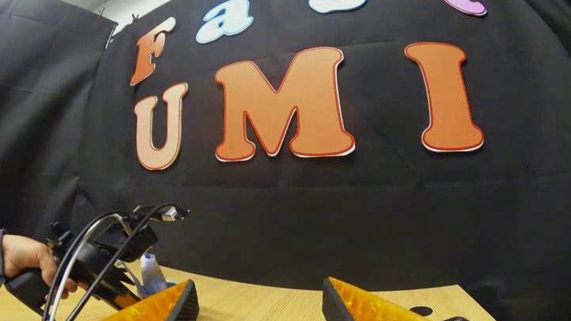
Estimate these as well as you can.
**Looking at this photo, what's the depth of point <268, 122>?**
59.5 cm

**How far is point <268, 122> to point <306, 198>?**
21.8 cm

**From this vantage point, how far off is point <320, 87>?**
55.7 cm

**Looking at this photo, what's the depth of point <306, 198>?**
56.4 cm

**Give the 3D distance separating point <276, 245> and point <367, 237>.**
22.0 cm

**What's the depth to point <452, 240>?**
44.3 cm

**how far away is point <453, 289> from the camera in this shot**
42.6 cm

